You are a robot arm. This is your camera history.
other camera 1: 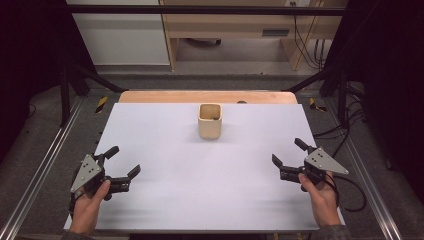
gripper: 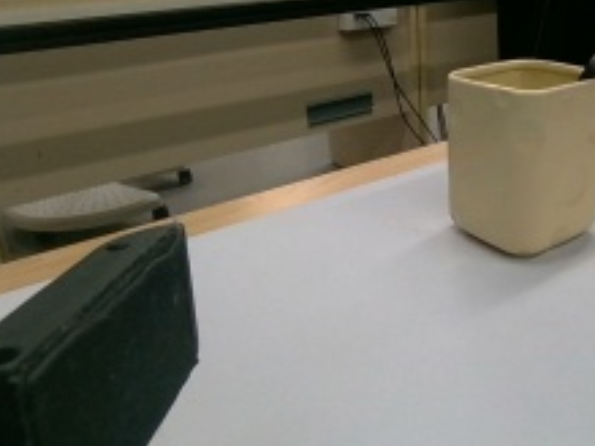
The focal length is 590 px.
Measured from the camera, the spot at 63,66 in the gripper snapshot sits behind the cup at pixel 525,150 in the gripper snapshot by 1.03 meters.
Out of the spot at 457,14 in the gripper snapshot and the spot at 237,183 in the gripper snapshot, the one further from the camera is the spot at 237,183 in the gripper snapshot.
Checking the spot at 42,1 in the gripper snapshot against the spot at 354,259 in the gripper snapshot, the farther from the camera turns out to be the spot at 42,1 in the gripper snapshot.
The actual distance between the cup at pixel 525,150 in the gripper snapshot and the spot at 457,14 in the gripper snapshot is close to 1.53 meters.
